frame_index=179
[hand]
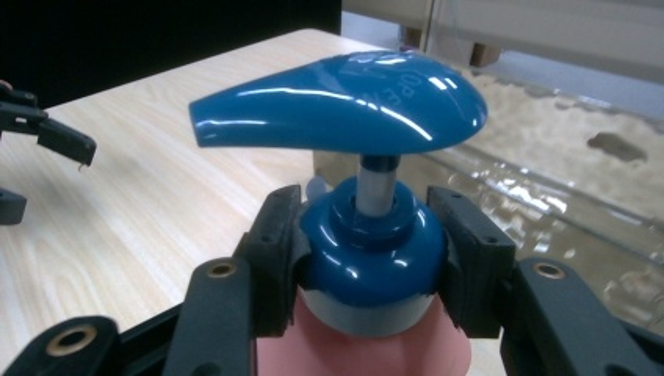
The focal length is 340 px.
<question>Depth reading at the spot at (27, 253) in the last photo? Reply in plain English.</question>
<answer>That's 25.5 cm.</answer>
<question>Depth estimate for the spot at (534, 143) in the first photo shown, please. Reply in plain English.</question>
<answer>Depth: 31.2 cm.</answer>
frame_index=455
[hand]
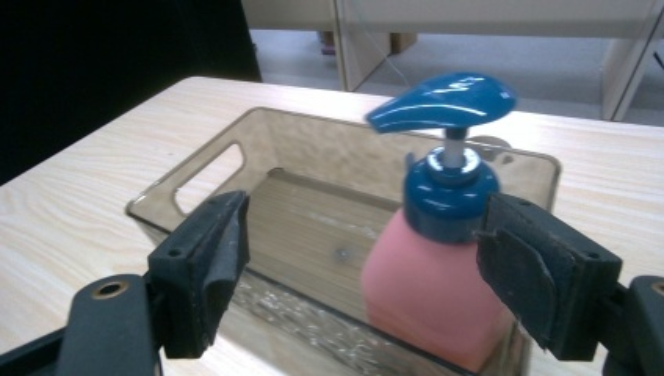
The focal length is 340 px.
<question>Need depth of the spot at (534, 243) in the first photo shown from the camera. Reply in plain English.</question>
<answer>About 18.7 cm from the camera.</answer>
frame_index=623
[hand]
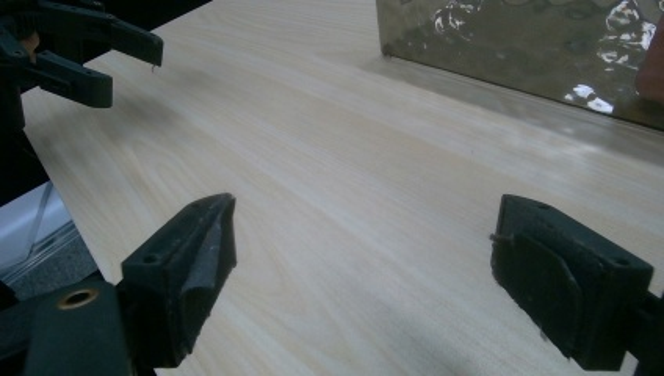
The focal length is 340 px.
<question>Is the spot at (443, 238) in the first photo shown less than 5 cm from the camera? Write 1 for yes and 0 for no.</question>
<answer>0</answer>
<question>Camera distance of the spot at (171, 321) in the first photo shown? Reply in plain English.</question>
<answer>6.4 cm.</answer>
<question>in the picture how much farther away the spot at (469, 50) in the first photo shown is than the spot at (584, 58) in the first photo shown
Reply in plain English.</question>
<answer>Depth difference is 70.4 cm.</answer>
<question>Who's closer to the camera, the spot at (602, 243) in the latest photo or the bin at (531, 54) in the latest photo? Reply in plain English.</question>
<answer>Closer: the spot at (602, 243) in the latest photo</answer>
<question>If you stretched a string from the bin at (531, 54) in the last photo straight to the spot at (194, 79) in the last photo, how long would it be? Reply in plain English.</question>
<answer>The distance is about 29.6 cm.</answer>
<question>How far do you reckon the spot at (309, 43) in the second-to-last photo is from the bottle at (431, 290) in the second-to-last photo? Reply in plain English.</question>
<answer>They're about 282.2 cm apart.</answer>
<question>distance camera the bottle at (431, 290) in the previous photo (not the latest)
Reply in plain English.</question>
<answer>Roughly 14.1 cm from the viewpoint.</answer>
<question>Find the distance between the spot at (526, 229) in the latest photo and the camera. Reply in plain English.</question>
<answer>That's 8.3 cm.</answer>
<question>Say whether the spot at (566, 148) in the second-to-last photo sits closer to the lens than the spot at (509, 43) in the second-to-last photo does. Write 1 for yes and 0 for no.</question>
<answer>1</answer>
